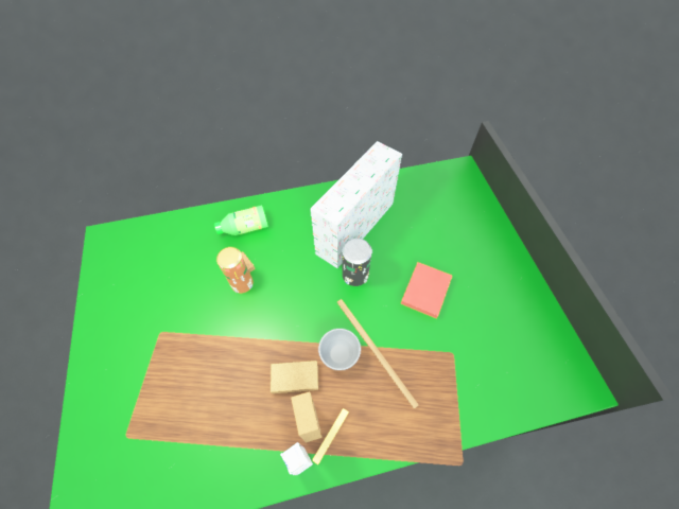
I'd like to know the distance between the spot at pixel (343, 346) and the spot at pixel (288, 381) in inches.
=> 5.6 in
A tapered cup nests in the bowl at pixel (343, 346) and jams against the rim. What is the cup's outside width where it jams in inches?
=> 3.3 in
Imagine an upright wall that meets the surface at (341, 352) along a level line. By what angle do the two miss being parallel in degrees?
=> 89 degrees
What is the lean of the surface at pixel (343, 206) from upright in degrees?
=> 89 degrees
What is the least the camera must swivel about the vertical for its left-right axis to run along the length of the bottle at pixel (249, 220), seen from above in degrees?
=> 19 degrees
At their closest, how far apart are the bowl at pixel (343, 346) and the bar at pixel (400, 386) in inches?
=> 1.2 in
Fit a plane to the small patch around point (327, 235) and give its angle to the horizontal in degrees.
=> 90 degrees
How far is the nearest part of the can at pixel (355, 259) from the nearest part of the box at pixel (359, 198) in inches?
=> 0.6 in
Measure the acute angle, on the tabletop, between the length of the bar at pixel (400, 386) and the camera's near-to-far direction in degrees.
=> 34 degrees
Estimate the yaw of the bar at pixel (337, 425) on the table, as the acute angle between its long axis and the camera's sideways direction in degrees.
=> 57 degrees
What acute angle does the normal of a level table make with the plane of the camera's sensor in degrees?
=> 59 degrees
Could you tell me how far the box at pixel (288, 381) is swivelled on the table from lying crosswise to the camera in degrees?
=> 4 degrees
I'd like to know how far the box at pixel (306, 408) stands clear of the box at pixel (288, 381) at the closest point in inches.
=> 1.2 in
